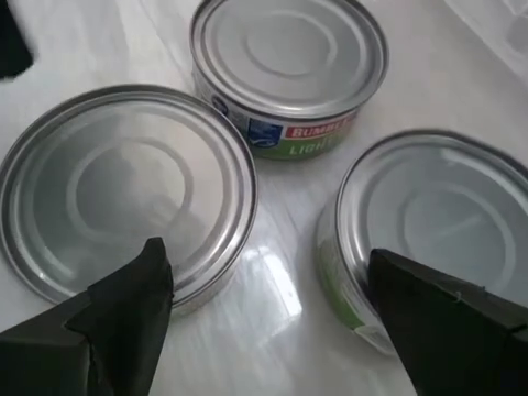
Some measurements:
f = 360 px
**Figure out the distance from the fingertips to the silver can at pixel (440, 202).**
about 5.5 cm

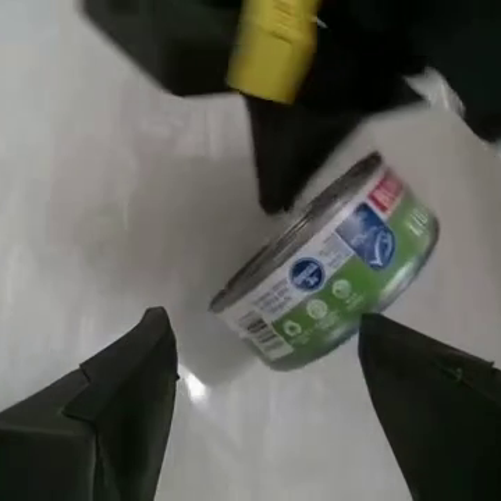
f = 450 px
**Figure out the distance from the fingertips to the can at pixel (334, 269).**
about 3.3 cm

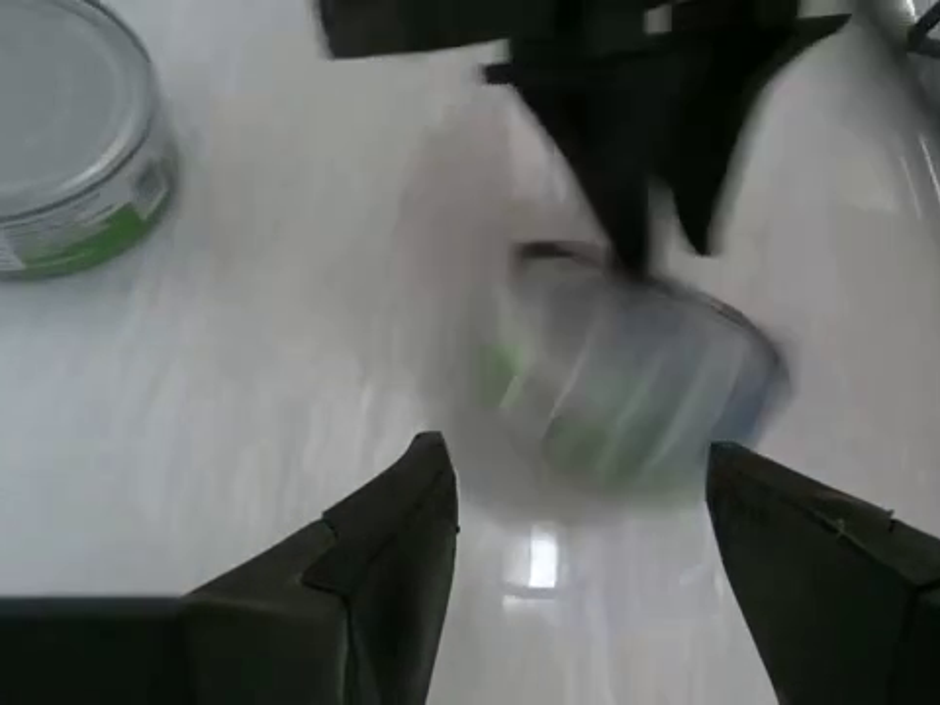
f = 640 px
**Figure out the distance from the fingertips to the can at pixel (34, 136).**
about 17.7 cm

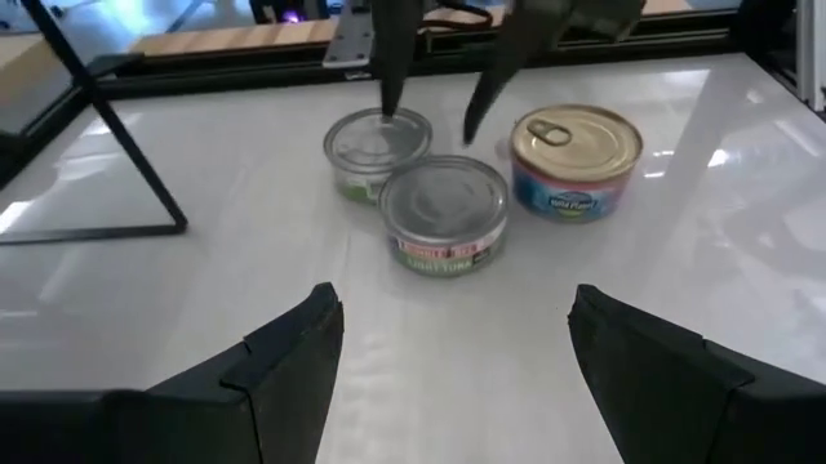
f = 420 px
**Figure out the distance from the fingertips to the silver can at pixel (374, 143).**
about 23.3 cm

